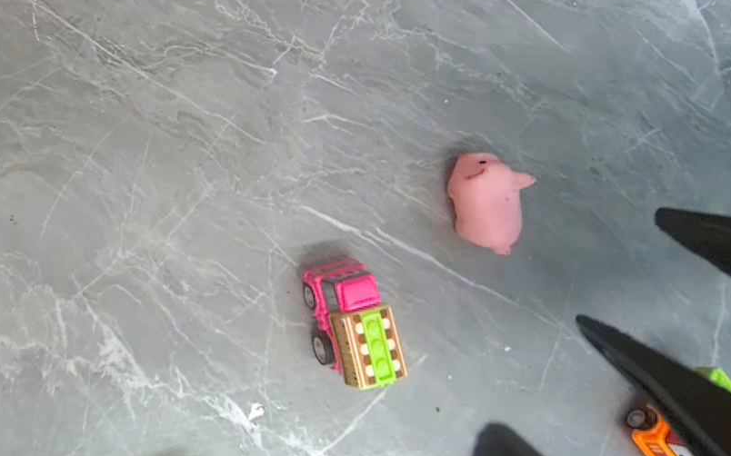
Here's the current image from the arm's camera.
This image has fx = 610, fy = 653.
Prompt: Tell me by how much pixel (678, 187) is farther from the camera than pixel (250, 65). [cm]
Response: 12.4

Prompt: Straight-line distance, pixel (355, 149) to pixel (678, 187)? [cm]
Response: 20.6

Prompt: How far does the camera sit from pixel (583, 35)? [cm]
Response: 41.2

